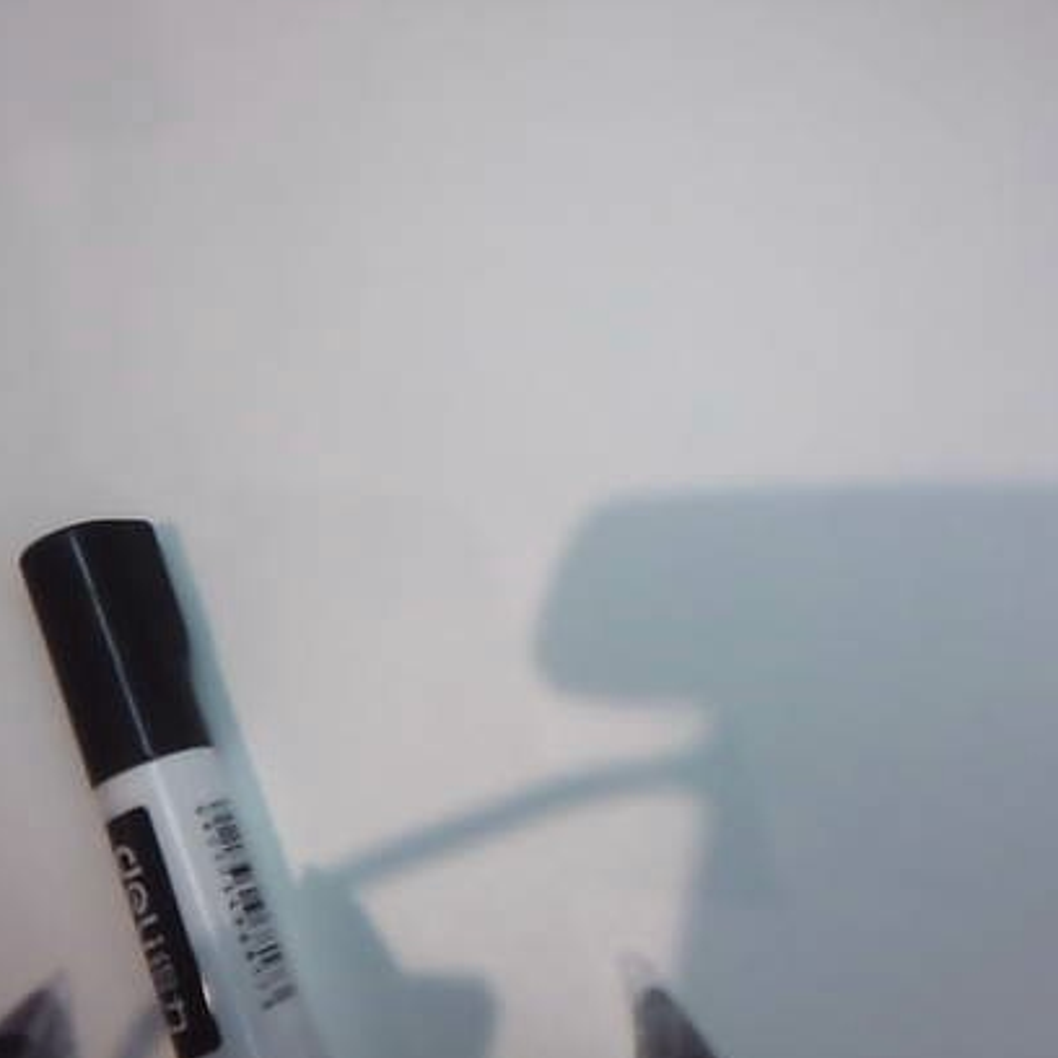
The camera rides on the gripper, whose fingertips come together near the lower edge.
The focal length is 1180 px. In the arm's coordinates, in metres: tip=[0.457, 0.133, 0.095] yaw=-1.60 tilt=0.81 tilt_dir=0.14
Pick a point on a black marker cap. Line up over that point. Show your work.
Black marker cap: pixel (99, 589)
Spot straight below the gripper: (451, 962)
Gap right in the image ≈ -0.041 m
Gap up in the image ≈ 0.042 m
Image right, in the arm's axes = (cos(yaw), sin(yaw)) = (cos(-1.60), sin(-1.60)) = (-0.029, -1.000)
Image up, in the arm's axes = (-sin(yaw), cos(yaw)) = (1.000, -0.029)
Move = gap right * image right + gap up * image up = -0.041 * (-0.029, -1.000) + 0.042 * (1.000, -0.029) = (0.043, 0.040) m
Goal = tip + move = (0.457, 0.133) + (0.043, 0.040) = (0.500, 0.173) m
Distance to move = sqrt(0.043^2 + 0.040^2) = 0.059 m
Lined up before moving (within 0.02 m)? 0.059 >= 0.02, so no
